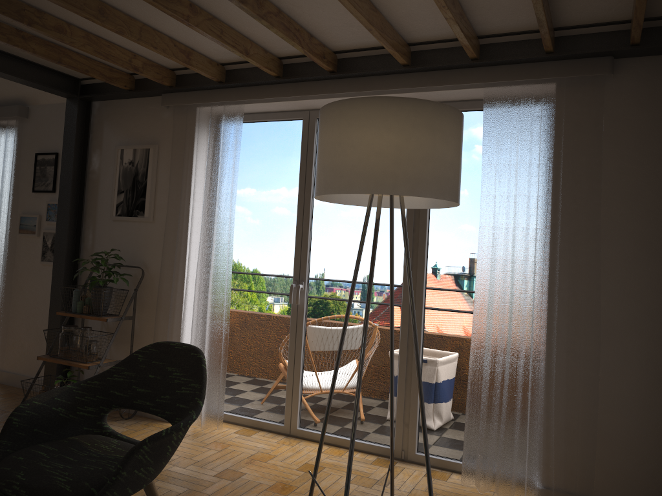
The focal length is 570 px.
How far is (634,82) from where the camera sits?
2949 millimetres

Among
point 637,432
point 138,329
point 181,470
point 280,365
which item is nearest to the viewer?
point 637,432

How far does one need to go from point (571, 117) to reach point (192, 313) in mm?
2719

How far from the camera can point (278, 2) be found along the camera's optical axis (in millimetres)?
2865

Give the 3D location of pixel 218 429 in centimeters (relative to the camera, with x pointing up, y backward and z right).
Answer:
(-136, -380, -74)

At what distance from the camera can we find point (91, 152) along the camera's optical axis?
15.0 feet

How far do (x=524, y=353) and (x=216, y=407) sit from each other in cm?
205

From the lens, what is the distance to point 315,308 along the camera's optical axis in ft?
12.8

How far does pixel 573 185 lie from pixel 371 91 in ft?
4.34

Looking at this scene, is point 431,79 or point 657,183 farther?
point 431,79

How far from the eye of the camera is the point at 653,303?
2.84m

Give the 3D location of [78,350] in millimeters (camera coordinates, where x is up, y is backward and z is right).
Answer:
(-877, -3962, -1746)

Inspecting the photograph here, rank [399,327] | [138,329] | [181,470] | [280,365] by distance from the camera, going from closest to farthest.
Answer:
[181,470] → [399,327] → [280,365] → [138,329]

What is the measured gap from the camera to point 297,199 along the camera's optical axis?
401 centimetres

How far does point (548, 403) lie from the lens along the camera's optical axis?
3.01 m

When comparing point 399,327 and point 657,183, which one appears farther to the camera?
point 399,327

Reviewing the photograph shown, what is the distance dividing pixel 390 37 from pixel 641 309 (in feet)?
6.19

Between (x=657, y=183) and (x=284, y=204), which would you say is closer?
(x=657, y=183)

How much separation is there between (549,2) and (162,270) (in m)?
2.98

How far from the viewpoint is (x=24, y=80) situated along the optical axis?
13.2ft

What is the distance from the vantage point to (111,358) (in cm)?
434

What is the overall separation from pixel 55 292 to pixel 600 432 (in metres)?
3.82

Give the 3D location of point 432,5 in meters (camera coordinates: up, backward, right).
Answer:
(1.07, -2.79, 0.50)
